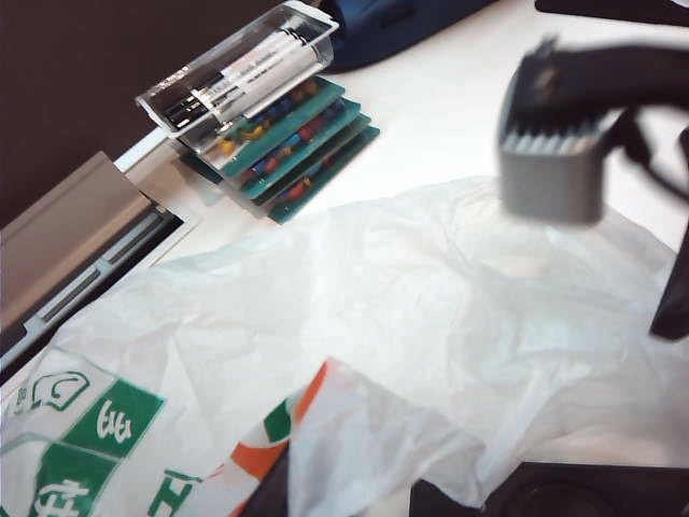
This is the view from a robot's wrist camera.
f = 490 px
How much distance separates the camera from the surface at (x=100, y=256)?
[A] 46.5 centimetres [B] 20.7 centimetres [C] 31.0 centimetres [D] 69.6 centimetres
[A] 46.5 centimetres
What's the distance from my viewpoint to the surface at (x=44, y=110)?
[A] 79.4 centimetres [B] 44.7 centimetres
[B] 44.7 centimetres
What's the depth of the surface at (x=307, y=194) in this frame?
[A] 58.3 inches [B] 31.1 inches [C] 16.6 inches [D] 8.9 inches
[C] 16.6 inches
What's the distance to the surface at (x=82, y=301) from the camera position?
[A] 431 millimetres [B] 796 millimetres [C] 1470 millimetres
[A] 431 millimetres
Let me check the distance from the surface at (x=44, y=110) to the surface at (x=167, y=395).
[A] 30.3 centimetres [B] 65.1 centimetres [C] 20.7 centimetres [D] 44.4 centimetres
[A] 30.3 centimetres
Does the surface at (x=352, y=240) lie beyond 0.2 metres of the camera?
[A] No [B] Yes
[B] Yes
